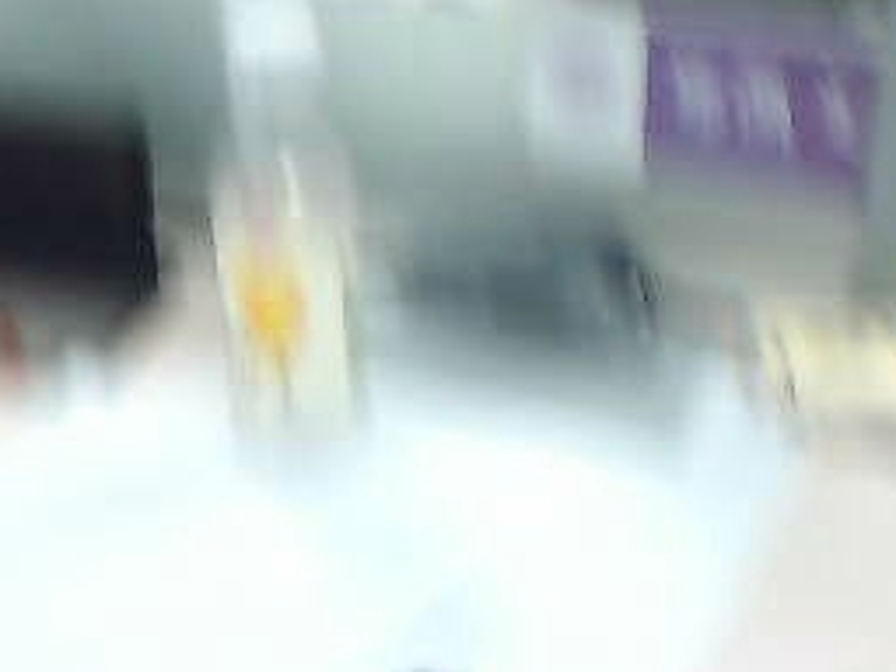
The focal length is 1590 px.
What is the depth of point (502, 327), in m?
0.829
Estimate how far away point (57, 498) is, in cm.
72.0
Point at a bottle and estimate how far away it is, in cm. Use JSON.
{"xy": [281, 204], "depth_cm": 68.3}
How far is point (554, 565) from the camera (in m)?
0.686
